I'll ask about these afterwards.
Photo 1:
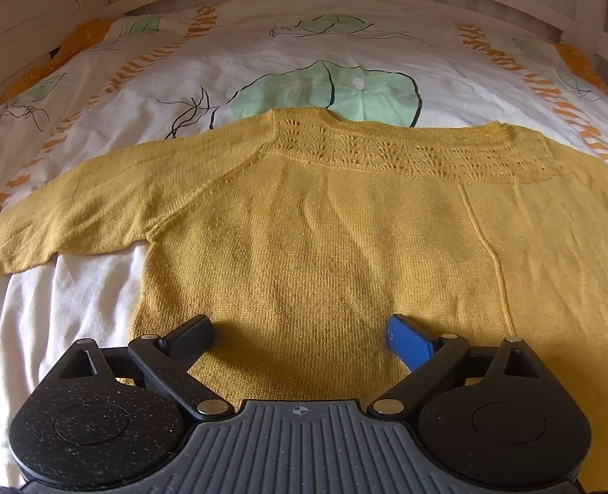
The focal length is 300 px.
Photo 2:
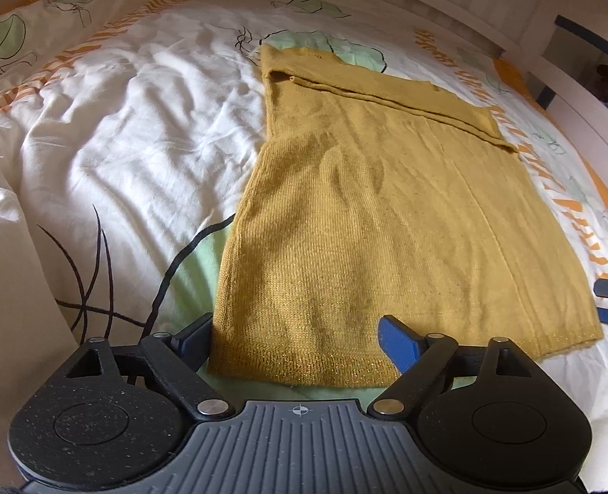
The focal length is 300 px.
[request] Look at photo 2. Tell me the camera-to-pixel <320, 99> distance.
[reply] About 11.4 inches.
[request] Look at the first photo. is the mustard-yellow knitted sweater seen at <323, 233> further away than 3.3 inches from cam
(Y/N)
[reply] Y
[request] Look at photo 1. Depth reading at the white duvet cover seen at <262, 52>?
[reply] Looks like 17.5 inches.
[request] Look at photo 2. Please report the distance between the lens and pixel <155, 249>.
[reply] 5.4 inches.
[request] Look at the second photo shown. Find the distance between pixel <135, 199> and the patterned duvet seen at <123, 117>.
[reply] Close to 4.2 inches.
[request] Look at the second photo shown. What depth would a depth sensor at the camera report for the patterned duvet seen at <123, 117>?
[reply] Close to 7.8 inches.
